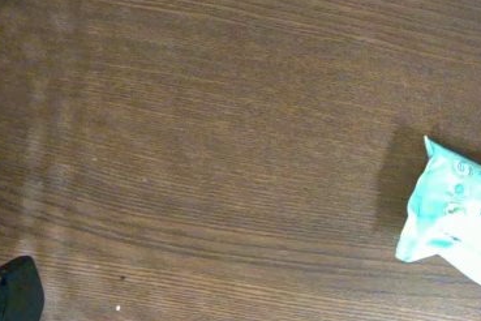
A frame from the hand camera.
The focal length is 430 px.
**Question:** To center the gripper on the packet @ 477,210, go left or right?
**Answer:** My answer: right.

**Question:** How far in front of the end effector tip, along its axis, is the packet @ 477,210?
**Answer:** Something like 14.5 cm.

